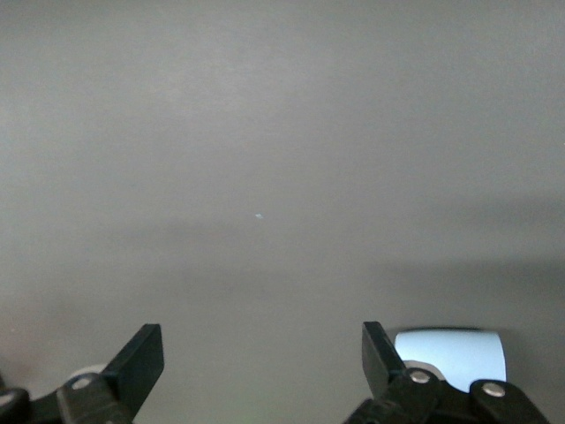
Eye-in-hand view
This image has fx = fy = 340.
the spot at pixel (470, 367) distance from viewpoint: 0.359 m
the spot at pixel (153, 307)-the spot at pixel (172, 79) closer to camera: the spot at pixel (172, 79)
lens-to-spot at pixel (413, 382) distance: 0.098 m
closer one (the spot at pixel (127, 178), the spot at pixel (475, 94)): the spot at pixel (475, 94)
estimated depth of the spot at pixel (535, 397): 0.390 m
